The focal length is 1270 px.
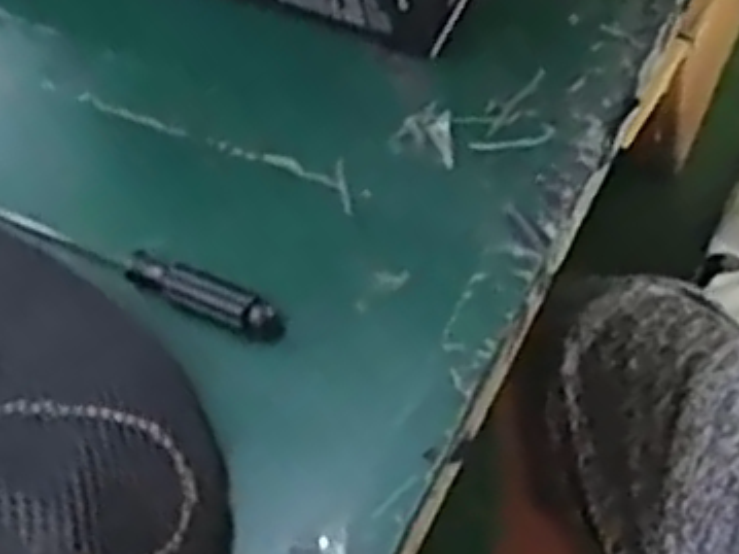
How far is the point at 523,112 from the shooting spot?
1.555 ft

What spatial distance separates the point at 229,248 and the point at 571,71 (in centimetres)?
14.5

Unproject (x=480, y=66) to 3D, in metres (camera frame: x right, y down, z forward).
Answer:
(0.043, -0.081, 0.487)

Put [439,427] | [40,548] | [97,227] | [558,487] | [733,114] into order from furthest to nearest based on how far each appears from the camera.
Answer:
1. [733,114]
2. [558,487]
3. [97,227]
4. [439,427]
5. [40,548]

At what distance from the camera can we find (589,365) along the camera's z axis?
633 mm

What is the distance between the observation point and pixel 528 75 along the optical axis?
481mm

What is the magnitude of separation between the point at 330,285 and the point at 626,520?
0.798 ft

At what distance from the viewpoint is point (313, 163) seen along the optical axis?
0.475 metres

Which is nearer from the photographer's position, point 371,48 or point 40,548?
point 40,548

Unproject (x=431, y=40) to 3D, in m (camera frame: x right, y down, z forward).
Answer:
(0.024, -0.091, 0.488)

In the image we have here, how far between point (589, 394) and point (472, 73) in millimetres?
208

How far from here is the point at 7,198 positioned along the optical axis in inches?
19.00

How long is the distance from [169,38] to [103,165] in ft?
0.217

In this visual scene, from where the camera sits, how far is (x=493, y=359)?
42.4cm

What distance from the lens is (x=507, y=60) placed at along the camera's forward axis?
1.596 ft

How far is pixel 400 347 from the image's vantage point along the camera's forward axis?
43.3 cm

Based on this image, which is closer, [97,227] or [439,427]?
[439,427]

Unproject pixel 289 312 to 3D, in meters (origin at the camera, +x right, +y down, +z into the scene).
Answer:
(-0.028, 0.012, 0.447)

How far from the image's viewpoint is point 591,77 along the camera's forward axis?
1.559 feet

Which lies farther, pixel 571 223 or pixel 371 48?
pixel 371 48

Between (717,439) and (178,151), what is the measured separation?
0.937 feet

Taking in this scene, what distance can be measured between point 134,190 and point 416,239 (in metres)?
0.111

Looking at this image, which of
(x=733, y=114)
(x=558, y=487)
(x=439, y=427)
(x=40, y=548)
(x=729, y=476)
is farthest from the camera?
(x=733, y=114)
